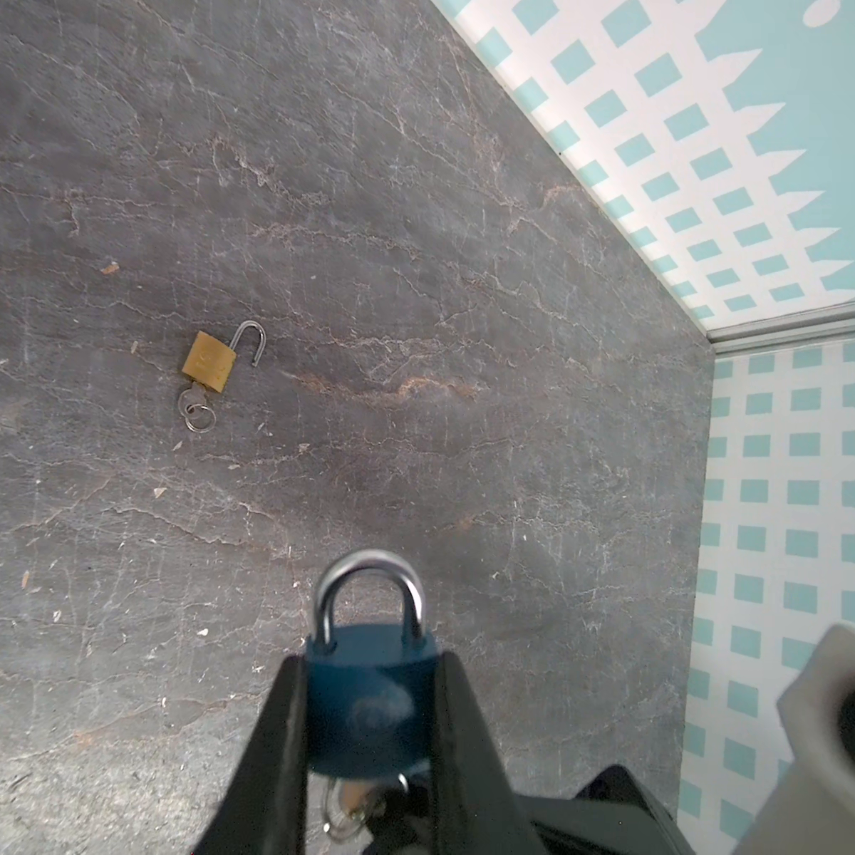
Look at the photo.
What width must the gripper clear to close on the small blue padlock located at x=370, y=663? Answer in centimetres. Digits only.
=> 2.3
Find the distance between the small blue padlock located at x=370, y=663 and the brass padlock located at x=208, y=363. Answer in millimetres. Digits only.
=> 210
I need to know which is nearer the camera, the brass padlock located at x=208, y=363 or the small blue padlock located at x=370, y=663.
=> small blue padlock
